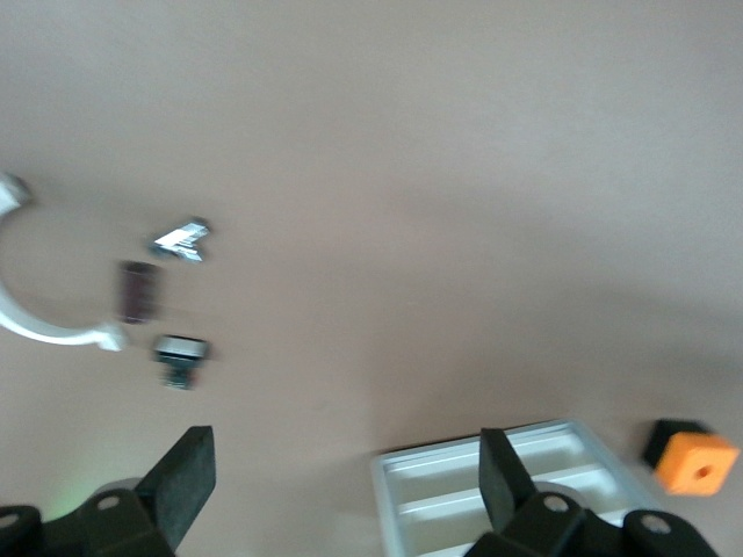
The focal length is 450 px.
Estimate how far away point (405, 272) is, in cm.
51.7
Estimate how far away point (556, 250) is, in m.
0.53
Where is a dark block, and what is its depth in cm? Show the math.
Pixel: (137, 291)
Endpoints: (139, 261), (139, 324)
Apparent span = 324 - 261 = 63 px
Physical span ≈ 6.7 cm
Distance = focal length × physical span / apparent span = 450 × 6.7 / 63 = 47.9 cm
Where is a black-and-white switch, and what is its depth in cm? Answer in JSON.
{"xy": [180, 354], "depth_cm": 48.9}
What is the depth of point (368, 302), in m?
0.53
